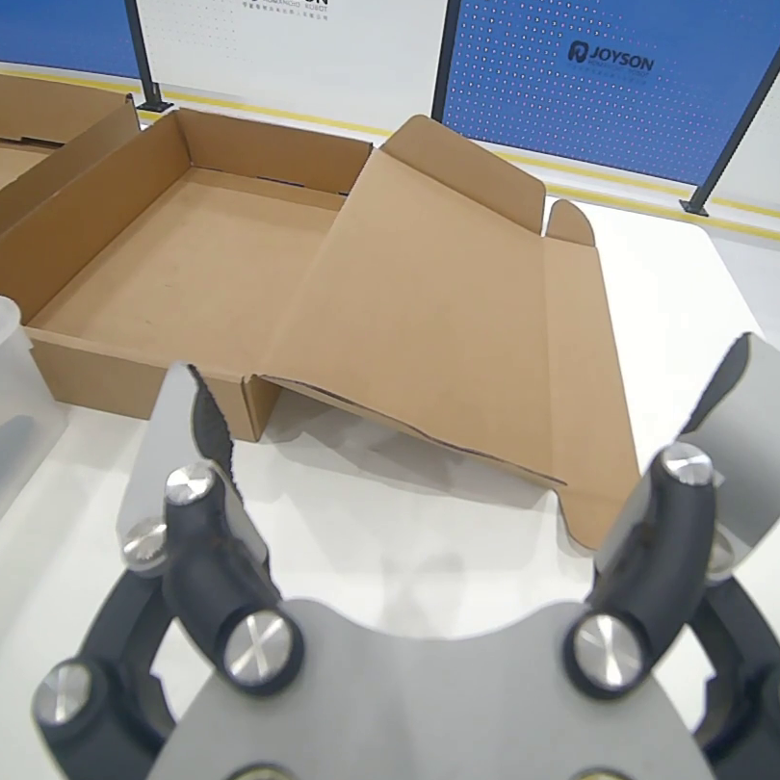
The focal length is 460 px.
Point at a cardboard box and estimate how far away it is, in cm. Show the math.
Pixel: (418, 304)
Edges: (43, 203), (616, 362)
Size in pixels = √((616 - 43)² + (362 - 203)²) = 595 px
True size ≈ 48.1 cm
Depth = focal length × true size / size in pixels = 460 × 48.1 / 595 = 37.2 cm
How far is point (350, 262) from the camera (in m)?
0.345
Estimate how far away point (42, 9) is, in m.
2.107
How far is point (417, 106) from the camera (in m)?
2.342
